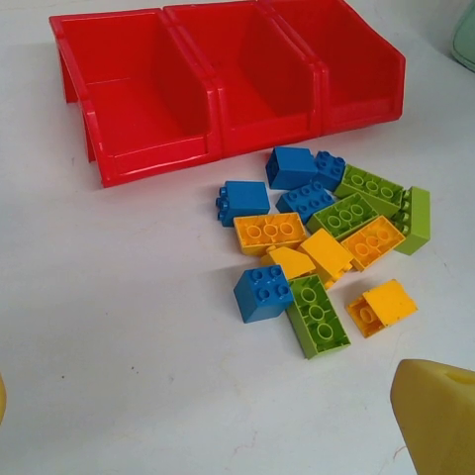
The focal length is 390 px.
Direction to move the gripper sideways, toward the yellow lego located at (384, 306): right.
The horizontal direction the small blue plastic brick located at (263, 294) must move in the image to reach the yellow lego located at (384, 306) is right.
To line up with the gripper, the lime-green plastic brick located at (316, 324) should be shifted sideways, as seen in the image, to the left.
